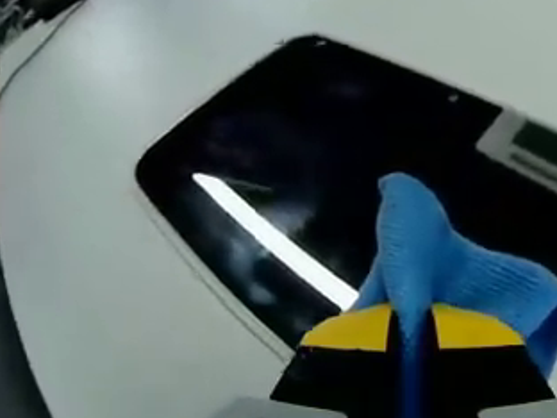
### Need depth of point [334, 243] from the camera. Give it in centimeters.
~15.3cm

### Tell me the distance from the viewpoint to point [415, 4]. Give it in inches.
~10.0in

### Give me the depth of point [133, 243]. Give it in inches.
~7.5in

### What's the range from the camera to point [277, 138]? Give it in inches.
~7.7in

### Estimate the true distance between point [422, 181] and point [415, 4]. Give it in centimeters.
~18.5cm

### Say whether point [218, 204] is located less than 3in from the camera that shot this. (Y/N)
N

